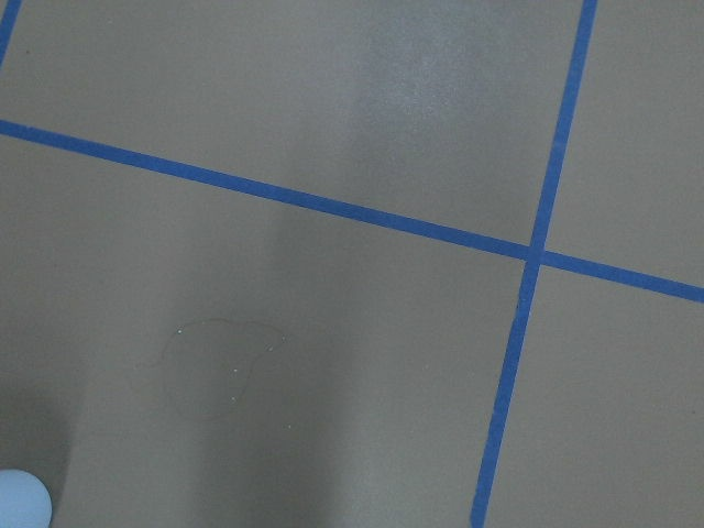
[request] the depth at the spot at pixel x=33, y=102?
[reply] around 365 mm
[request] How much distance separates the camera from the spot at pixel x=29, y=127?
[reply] around 364 mm
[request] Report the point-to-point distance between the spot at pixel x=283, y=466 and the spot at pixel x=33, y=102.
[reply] around 314 mm
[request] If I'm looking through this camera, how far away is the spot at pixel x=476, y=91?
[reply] around 363 mm
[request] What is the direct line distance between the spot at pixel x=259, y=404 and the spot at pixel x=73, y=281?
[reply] around 157 mm
